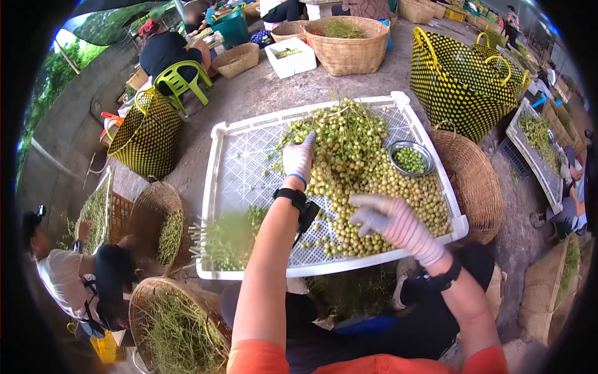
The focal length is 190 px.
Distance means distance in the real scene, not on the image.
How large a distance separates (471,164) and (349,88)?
940mm

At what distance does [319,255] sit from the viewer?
499 millimetres

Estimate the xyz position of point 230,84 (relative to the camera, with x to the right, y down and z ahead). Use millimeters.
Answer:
(-784, -1041, 1613)

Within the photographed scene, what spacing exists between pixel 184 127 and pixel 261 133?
1018mm

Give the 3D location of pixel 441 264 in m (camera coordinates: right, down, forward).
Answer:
(0.211, 0.121, 0.230)

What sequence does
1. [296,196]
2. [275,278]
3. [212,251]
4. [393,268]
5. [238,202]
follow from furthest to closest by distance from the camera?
[393,268] → [238,202] → [212,251] → [296,196] → [275,278]

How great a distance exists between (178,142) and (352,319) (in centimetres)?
153.7

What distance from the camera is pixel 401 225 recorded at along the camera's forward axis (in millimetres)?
253

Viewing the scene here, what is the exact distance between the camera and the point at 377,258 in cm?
45.2

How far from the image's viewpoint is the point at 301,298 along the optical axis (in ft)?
1.968

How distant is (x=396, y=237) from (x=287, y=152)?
311 millimetres

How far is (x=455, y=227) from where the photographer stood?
433 mm

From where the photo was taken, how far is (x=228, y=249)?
47.9cm

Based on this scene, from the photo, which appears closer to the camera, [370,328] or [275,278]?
[275,278]

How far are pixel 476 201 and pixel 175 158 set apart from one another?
193.5cm

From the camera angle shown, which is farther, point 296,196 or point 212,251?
point 212,251

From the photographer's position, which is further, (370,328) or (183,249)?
(183,249)

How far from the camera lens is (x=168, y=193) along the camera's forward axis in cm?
86.2

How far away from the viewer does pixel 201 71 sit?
1.323 m

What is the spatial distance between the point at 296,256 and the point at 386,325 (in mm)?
409

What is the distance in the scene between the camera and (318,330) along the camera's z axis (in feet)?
1.728

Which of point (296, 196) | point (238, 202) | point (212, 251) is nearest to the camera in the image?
point (296, 196)

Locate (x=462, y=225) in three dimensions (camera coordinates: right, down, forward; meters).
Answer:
(0.439, 0.107, 0.407)
